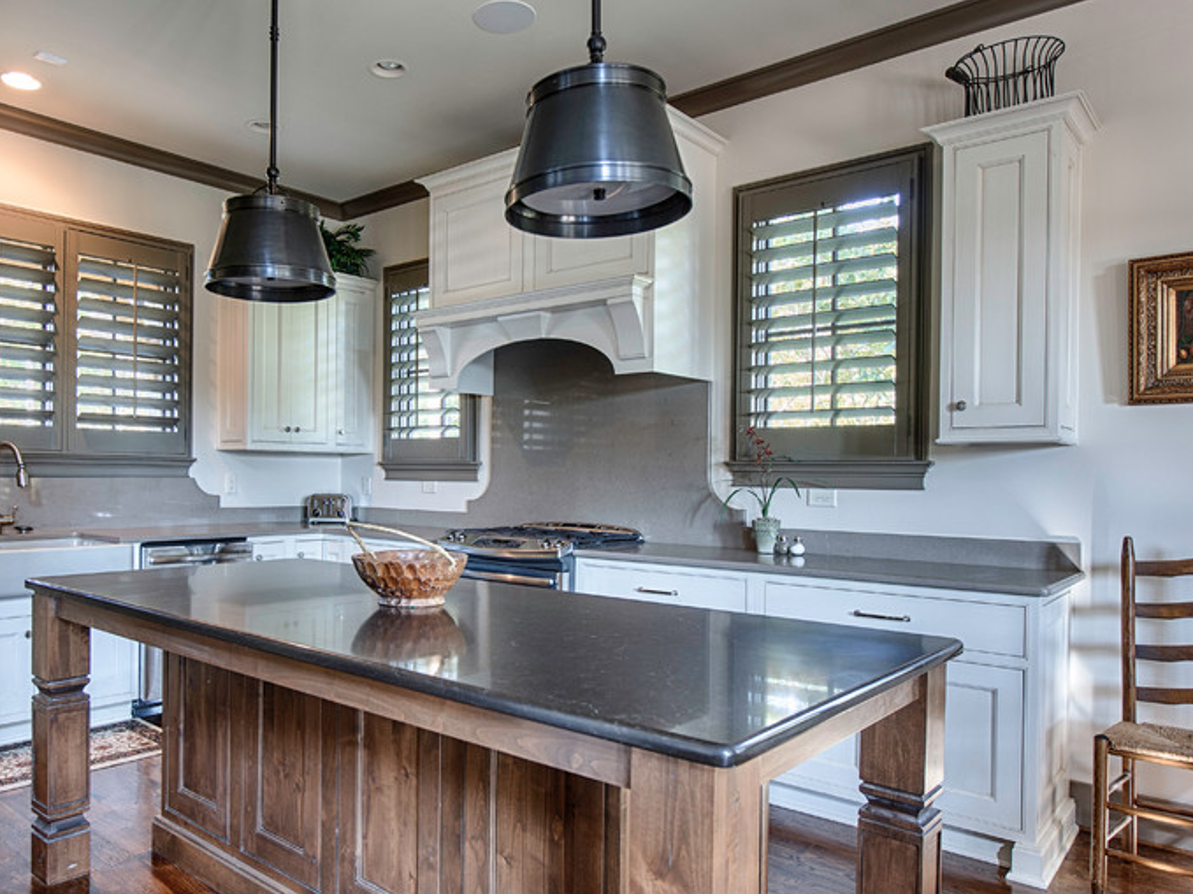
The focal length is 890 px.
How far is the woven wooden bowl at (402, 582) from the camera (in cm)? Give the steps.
Edge pixels: (351, 563), (466, 563)
True size: about 27.4 cm
Size in the image = 466 - 351 = 115 px
Depth = focal length * true size / size in the image = 890 * 27.4 / 115 = 212.1 cm
